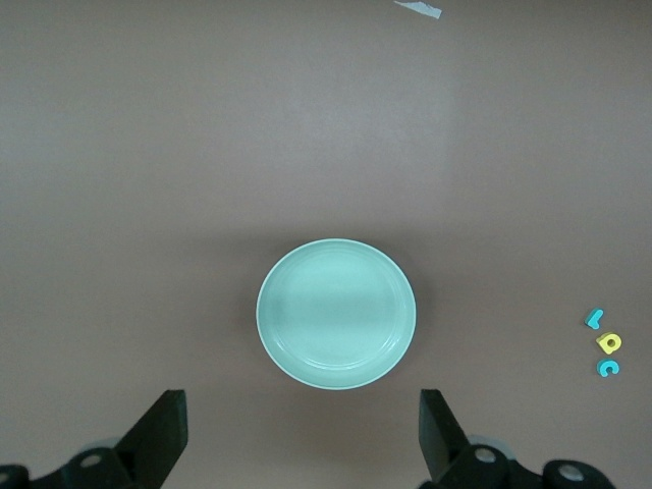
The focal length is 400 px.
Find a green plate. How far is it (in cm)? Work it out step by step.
Position in the image: (336, 311)
Edge pixels: (257, 313), (415, 313)
Size in the image = 415 - 257 = 158 px
Real size ~ 19.6 cm
Depth = focal length * real size / size in the image = 400 * 19.6 / 158 = 49.6 cm
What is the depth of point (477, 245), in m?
0.495
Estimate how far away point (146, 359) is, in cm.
53.0
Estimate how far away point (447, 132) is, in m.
0.471
